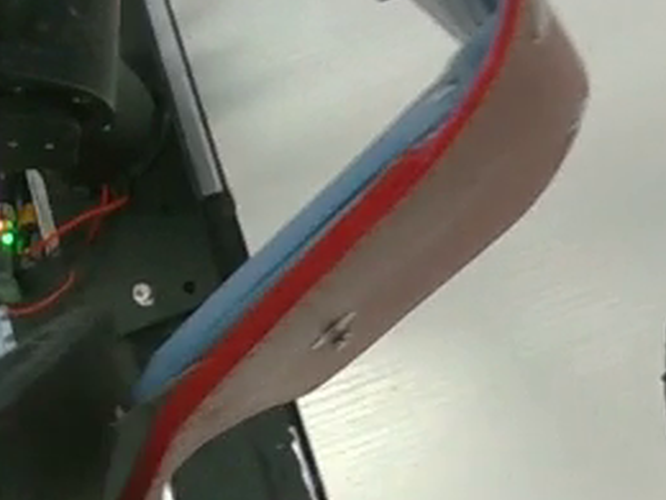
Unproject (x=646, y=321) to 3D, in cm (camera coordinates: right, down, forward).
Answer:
(13.3, 3.0, 46.3)

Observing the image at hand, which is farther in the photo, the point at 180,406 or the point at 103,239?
the point at 103,239

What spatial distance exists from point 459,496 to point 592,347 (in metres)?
0.08

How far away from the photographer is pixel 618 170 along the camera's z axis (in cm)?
48.1

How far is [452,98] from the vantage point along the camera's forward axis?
0.12 m

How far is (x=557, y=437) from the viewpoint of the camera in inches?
18.14

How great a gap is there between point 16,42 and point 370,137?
172 millimetres

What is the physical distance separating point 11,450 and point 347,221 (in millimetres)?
42

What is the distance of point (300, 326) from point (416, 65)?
396 millimetres

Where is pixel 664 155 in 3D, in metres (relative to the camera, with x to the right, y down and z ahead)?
(0.146, -0.042, 0.478)

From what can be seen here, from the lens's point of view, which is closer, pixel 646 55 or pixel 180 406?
pixel 180 406

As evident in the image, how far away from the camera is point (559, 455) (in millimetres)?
459

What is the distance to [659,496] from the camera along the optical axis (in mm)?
445

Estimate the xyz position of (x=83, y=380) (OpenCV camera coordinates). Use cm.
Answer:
(-2.9, 1.5, 13.2)

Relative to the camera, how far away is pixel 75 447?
12.9cm

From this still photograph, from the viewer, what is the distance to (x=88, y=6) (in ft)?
1.39

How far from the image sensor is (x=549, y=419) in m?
0.46

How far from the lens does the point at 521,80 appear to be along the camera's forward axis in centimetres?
12.8

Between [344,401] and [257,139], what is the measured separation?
131mm

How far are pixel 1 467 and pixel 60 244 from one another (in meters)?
0.43
